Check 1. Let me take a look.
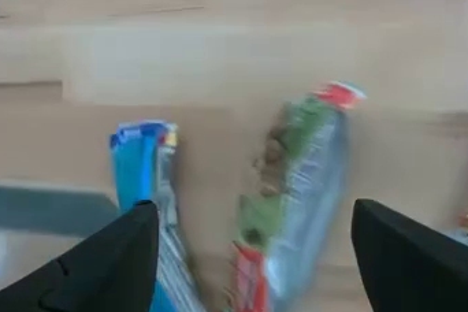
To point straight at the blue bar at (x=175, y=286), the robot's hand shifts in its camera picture down.
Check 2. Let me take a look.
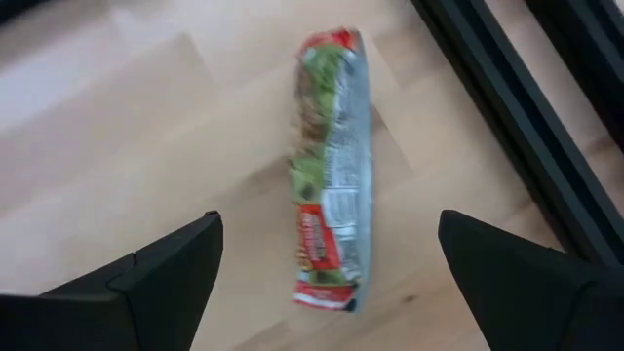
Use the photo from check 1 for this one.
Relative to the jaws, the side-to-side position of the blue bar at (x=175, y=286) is 3.2 centimeters to the left.
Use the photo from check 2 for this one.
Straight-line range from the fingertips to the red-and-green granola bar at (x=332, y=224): 4.0 centimeters.
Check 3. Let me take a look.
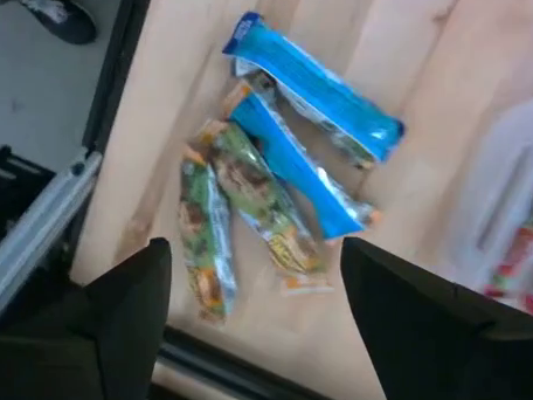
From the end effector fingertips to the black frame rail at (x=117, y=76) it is 21.4 centimeters.
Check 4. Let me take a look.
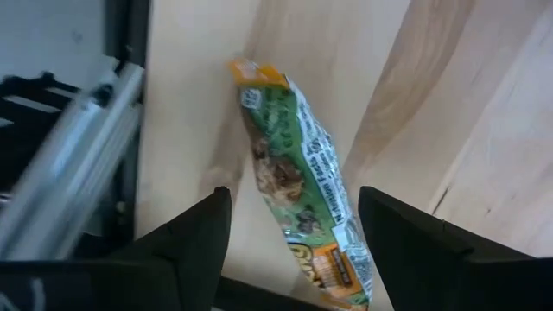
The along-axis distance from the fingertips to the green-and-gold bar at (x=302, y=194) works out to 0.6 centimeters.
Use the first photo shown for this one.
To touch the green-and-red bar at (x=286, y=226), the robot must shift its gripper 1.8 centimeters to the right, 4.8 centimeters down and 7.9 centimeters forward.
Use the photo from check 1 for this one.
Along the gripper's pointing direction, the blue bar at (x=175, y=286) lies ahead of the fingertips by 7.3 centimeters.
